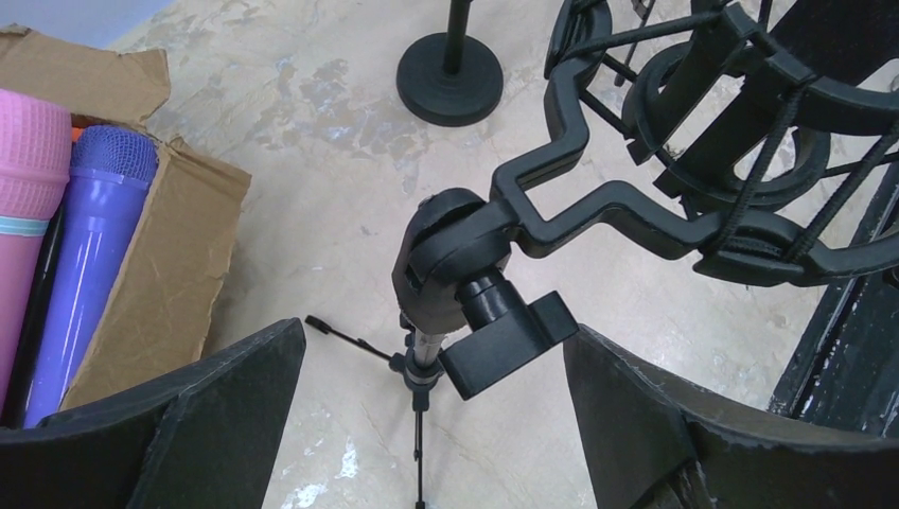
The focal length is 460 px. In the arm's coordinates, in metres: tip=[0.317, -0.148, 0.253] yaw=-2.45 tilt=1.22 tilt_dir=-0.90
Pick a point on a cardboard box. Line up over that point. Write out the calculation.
Cardboard box: at (110, 85)
Going straight down, the gripper lands at: (432, 332)
Gap right in the picture ≈ -0.211 m
Gap up in the picture ≈ 0.178 m
Picture right, in the arm's axes = (cos(yaw), sin(yaw)) = (cos(-2.45), sin(-2.45)) = (-0.770, -0.638)
Picture up, in the arm's axes = (-sin(yaw), cos(yaw)) = (0.638, -0.770)
Move = gap right × picture right + gap up × picture up = -0.211 × (-0.770, -0.638) + 0.178 × (0.638, -0.770) = (0.276, -0.002) m
Target = tip + move = (0.317, -0.148) + (0.276, -0.002) = (0.593, -0.150) m
Distance to move = √(0.276² + (-0.002)²) = 0.276 m
Lined up before the move (within 0.02 m)? 0.276 ≥ 0.02, so no
